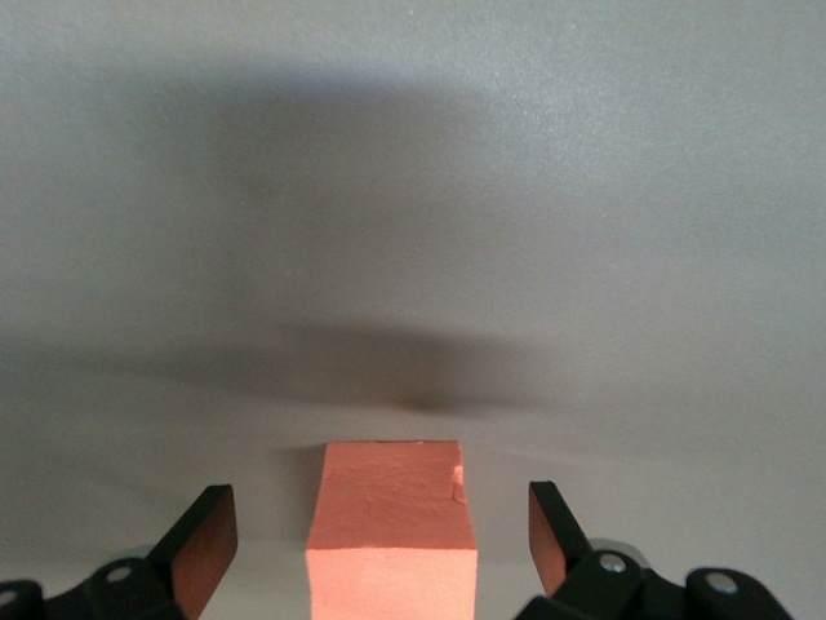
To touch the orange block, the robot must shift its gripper 0.3 cm to the right, 1.9 cm down and 0.2 cm forward.
